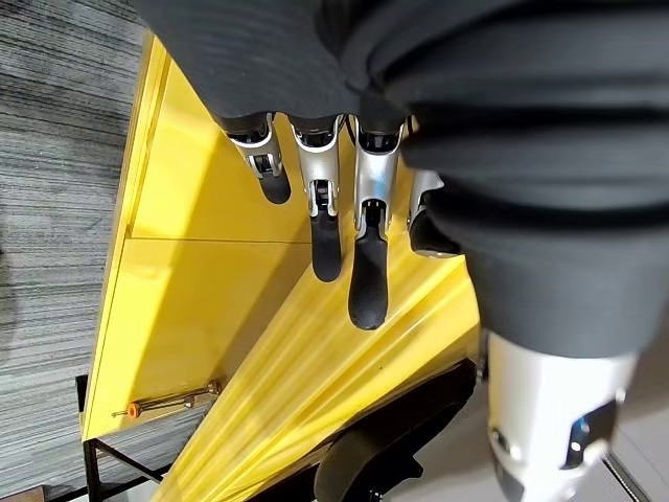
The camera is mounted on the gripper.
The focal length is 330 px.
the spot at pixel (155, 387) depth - 907 mm.
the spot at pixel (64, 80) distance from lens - 522 mm.
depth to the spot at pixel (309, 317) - 152 mm.
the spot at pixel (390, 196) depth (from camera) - 125 mm.
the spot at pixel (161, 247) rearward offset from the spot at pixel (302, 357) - 372 mm.
